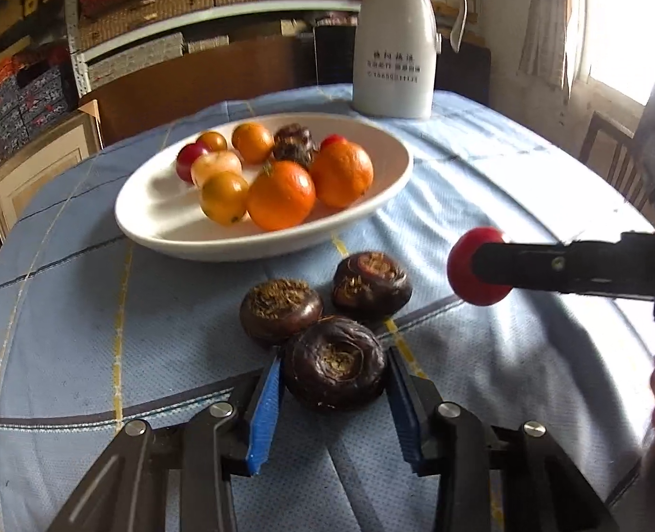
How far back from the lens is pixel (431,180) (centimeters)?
26.4 centimeters

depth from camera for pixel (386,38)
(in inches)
13.2 inches

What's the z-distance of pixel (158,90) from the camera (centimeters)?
80.9 centimeters

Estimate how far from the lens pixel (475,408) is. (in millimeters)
115 millimeters

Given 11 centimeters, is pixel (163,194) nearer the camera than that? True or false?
false

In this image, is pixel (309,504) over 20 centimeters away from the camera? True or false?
false

